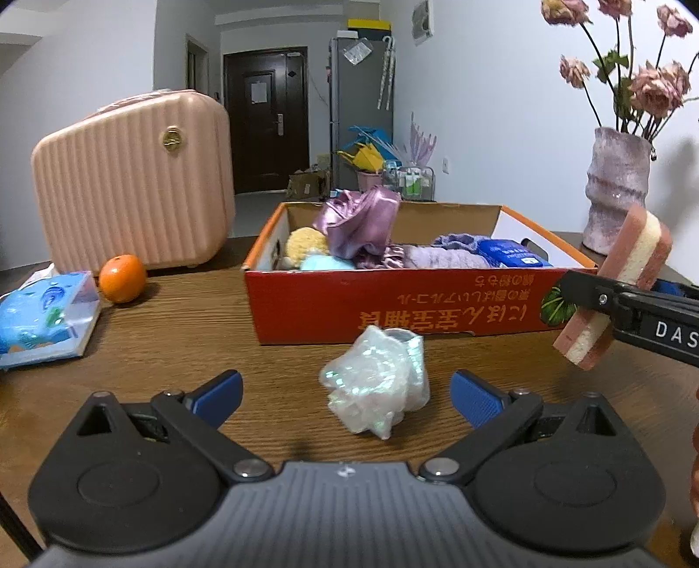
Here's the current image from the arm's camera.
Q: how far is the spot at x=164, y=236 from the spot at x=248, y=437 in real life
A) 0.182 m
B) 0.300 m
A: B)
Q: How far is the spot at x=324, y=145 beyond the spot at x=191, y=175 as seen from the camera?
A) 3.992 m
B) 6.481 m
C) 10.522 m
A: A)
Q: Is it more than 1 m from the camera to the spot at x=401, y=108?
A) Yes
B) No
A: A)
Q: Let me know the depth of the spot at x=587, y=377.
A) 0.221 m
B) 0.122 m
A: A)
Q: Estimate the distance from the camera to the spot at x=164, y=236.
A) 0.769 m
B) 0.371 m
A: B)
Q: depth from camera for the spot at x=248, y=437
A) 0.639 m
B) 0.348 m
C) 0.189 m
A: C)
